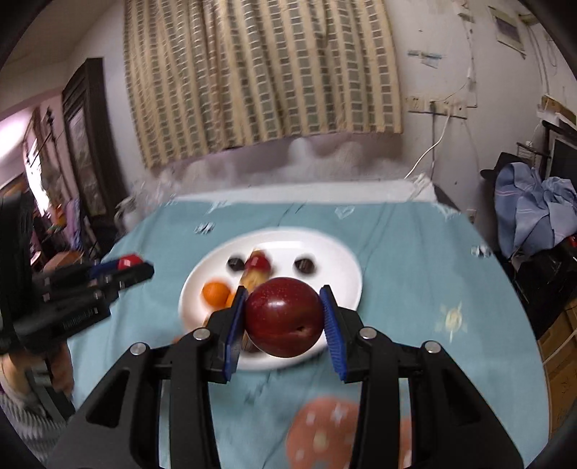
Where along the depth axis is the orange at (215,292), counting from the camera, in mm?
Roughly 275 millimeters.
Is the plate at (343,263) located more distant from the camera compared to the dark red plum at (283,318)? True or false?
True.
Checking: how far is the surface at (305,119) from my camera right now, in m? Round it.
I'd say 0.86 meters.
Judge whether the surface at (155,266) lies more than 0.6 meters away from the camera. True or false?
False.
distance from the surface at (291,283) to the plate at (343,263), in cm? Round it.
Just about 22 centimeters.
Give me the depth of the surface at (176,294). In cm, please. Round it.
The depth is 34 centimeters.
